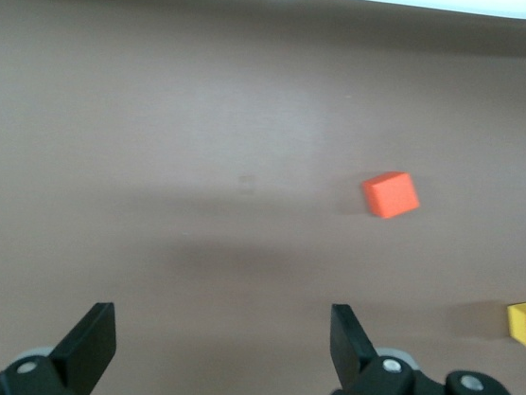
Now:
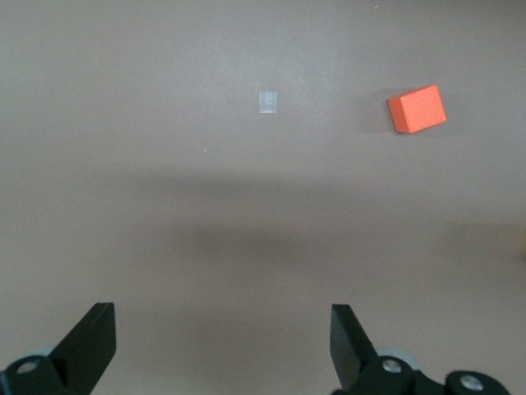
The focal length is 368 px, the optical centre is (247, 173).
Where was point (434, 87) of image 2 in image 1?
[406, 175]
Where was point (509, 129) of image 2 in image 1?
[478, 209]
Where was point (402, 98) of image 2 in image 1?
[376, 183]
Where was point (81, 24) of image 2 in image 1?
[65, 109]
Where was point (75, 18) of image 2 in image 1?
[58, 103]
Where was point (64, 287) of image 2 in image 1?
hidden
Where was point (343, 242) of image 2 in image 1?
[323, 322]
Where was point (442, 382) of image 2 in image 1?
on the gripper
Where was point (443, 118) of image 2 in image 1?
[416, 205]
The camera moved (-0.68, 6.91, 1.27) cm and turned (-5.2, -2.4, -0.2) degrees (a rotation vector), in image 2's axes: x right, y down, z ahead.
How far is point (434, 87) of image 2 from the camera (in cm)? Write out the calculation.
In image 1: (406, 175)
Lens distortion: small
With the camera's turn undone = (406, 175) rotated by (5.2, 2.4, 0.2) degrees = (425, 142)
Disparity in y = 142 - 87 = 55 px
Pixels from centre = 142 - 173 = -31 px
Depth = (focal length * move down - pixels from centre * move ahead) / disparity = (368 * 6.91 - (-31) * 1.27) / 55 = (2542.88 - (-39.37)) / 55 = 2582.25 / 55 = 47.0 cm
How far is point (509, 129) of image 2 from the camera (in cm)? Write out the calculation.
In image 1: (478, 209)
Lens distortion: small
With the camera's turn undone = (478, 209) rotated by (5.2, 2.4, 0.2) degrees = (499, 177)
Disparity in y = 177 - 129 = 48 px
Pixels from centre = 177 - 173 = 4 px
Depth = (focal length * move down - pixels from centre * move ahead) / disparity = (368 * 6.91 - 4 * 1.27) / 48 = (2542.88 - 5.08) / 48 = 2537.8 / 48 = 52.9 cm
